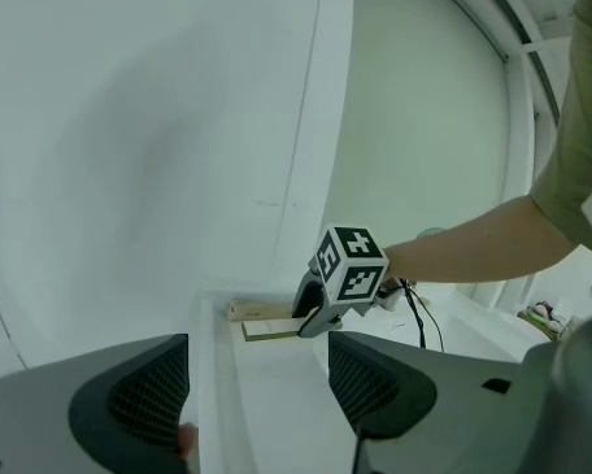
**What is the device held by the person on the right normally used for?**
It is a hand-held gripper, used for grasping and picking up objects.

**Of the surface at (151, 308) and the surface at (448, 178), which one is farther from the camera?**
surface at (448, 178)

**Camera-to-surface at (207, 396) range? (Unit: cm) Just the number.**
19.8

**How far off is the surface at (307, 325) from whoever took this picture? (Unit: cm) Just the number.**
30.0

**Quick one: the point @ (269, 330) nearer the lens than the surface at (339, 221)? Answer yes or no.**
yes

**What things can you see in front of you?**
I can see a person's arm, a hand-held gripper with a marker cube, a black cable, a light wooden-looking piece, white surfaces and the jaws of my own gripper.

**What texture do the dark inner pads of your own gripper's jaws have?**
They have a crisscross, grid-like texture.

